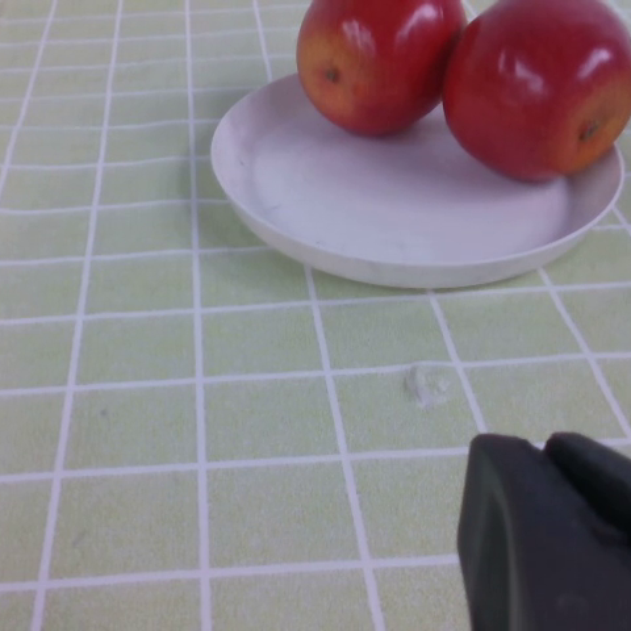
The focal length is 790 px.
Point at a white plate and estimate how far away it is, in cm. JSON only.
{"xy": [401, 217], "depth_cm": 36.3}
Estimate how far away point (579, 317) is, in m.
0.310
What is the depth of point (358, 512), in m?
0.250
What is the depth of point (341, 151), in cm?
40.7
